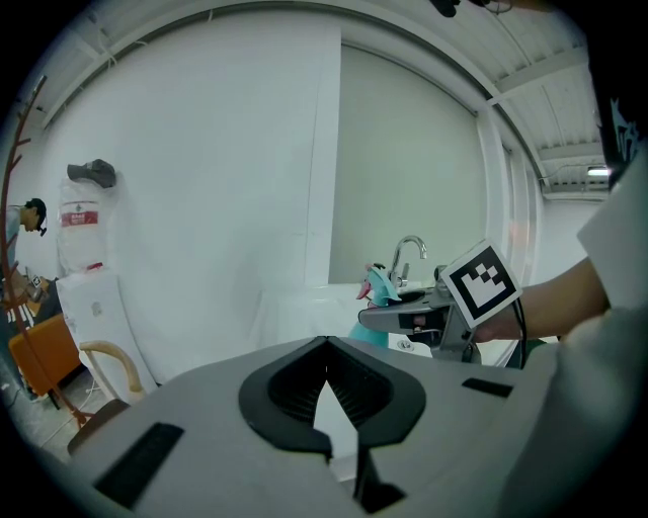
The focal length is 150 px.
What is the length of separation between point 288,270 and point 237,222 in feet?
0.830

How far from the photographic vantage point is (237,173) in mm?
461

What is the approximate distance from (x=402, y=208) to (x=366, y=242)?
298 mm

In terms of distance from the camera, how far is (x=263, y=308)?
441mm

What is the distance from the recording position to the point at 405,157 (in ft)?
2.430

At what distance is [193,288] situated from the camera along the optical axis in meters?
0.484

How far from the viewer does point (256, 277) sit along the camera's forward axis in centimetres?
53.1

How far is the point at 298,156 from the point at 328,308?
553mm

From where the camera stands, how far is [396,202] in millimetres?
767

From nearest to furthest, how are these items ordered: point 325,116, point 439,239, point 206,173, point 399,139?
point 206,173 < point 325,116 < point 399,139 < point 439,239

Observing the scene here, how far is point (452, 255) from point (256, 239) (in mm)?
1237

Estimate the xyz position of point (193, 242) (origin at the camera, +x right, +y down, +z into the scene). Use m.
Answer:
(-0.483, -0.057, 0.462)

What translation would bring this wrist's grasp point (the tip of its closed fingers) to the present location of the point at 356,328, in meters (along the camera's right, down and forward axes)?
(0.040, 0.052, 0.104)

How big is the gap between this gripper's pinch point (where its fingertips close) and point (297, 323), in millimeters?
322

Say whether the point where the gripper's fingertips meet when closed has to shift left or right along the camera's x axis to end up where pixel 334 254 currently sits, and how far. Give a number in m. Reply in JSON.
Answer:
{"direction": "right", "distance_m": 0.040}

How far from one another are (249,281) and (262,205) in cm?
28.0

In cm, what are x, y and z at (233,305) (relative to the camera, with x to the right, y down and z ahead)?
(-35.3, 18.3, 52.6)

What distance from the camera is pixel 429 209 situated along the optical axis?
82.3 cm

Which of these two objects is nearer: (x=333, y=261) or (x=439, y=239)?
(x=333, y=261)

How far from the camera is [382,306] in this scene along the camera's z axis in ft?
0.676

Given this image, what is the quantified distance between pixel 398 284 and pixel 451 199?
0.822m

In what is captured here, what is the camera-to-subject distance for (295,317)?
0.421 m

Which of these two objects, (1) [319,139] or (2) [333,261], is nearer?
(1) [319,139]

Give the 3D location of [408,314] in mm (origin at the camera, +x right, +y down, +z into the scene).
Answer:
(95, 64, 154)

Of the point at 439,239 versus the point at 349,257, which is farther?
the point at 439,239

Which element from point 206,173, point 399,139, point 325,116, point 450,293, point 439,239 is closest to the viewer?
point 450,293

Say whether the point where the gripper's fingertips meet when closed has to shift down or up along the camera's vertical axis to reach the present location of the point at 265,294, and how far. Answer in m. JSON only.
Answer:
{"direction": "down", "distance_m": 0.079}
